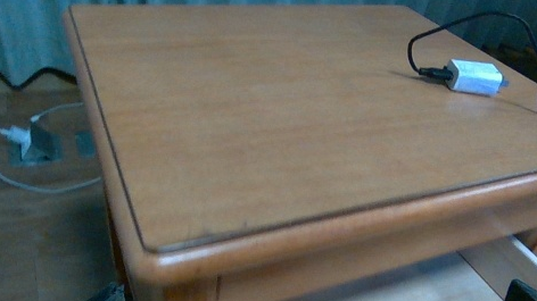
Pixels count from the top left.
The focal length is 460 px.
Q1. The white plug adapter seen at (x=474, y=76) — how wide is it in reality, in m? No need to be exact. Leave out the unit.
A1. 0.03

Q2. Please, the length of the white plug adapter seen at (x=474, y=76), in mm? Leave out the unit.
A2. 56

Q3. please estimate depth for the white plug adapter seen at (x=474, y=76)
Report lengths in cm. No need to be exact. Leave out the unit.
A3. 48

